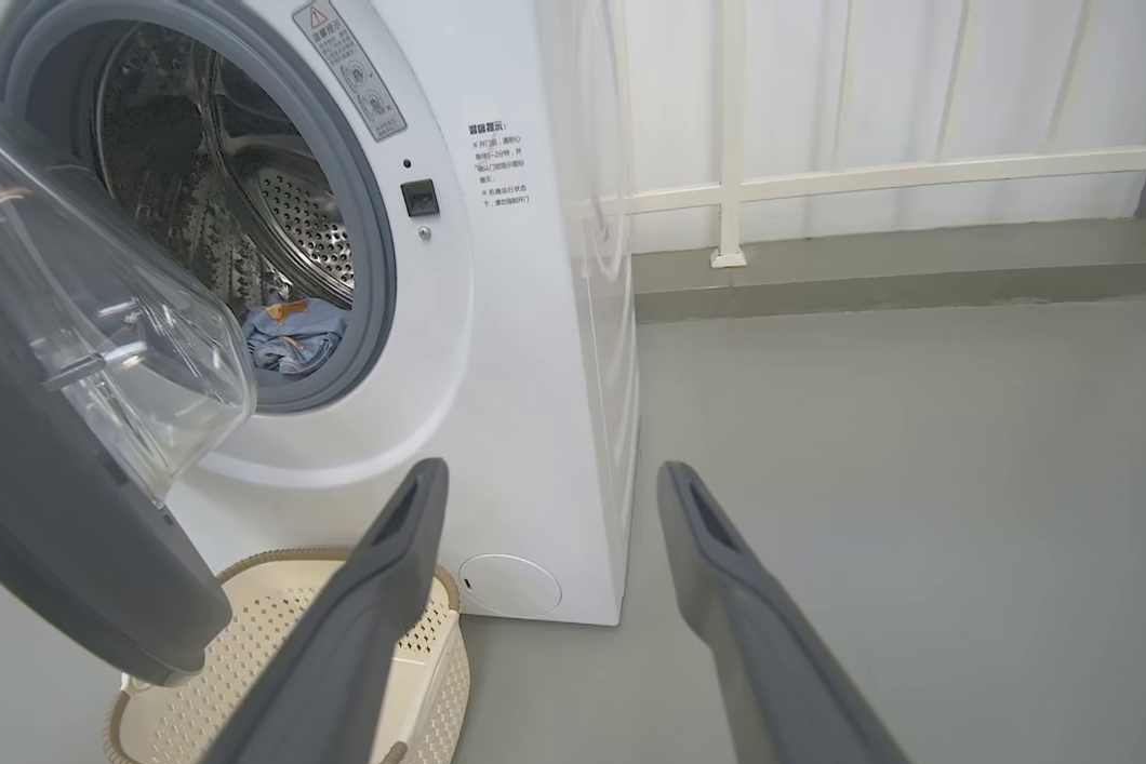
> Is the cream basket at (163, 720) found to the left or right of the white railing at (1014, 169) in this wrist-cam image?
left
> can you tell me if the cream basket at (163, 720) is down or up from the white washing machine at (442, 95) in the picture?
down
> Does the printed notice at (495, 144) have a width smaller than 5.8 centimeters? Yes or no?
Yes.
